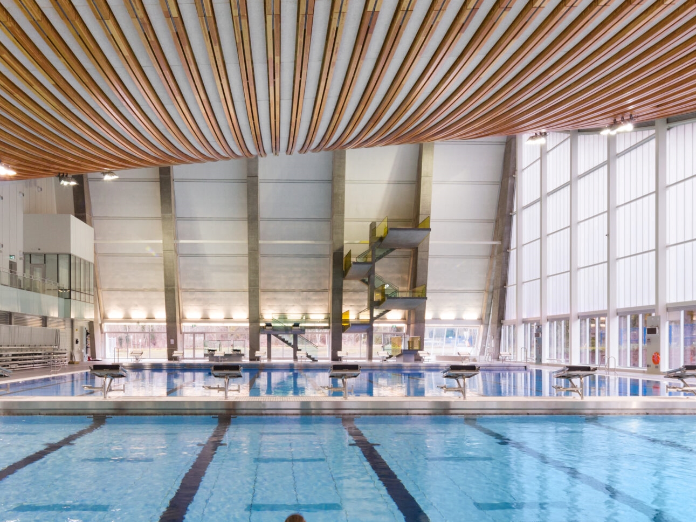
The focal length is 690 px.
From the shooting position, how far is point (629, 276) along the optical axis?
20.2 metres

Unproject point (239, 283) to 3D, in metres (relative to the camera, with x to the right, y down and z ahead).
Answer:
(-4.22, 0.86, 26.42)

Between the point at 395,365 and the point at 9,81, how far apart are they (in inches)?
603

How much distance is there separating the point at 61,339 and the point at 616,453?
21.4 metres

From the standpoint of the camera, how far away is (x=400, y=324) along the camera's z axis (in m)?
27.2

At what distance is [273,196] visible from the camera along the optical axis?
23915 millimetres

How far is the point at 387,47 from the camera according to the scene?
813 cm

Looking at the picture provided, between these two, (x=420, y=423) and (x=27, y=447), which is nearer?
(x=27, y=447)

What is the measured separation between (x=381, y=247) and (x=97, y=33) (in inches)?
657

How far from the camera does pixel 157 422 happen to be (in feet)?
30.9

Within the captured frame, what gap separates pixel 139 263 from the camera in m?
26.2

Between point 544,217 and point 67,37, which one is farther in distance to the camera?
point 544,217

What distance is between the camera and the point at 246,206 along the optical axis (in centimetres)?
2433

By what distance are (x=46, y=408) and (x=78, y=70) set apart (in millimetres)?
4755

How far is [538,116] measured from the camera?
1163cm

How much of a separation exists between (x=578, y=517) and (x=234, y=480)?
9.45ft

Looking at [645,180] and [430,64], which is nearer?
[430,64]

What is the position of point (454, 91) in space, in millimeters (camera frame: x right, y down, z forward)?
(1479, -2391, 10003)

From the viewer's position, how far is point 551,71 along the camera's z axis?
29.9 ft

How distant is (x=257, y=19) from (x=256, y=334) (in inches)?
750

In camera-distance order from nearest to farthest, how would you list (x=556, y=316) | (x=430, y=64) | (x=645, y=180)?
1. (x=430, y=64)
2. (x=645, y=180)
3. (x=556, y=316)

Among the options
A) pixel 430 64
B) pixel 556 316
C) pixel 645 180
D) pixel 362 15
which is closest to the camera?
pixel 362 15

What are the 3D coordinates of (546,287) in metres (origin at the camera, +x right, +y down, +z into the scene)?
(6.97, 0.96, 25.11)
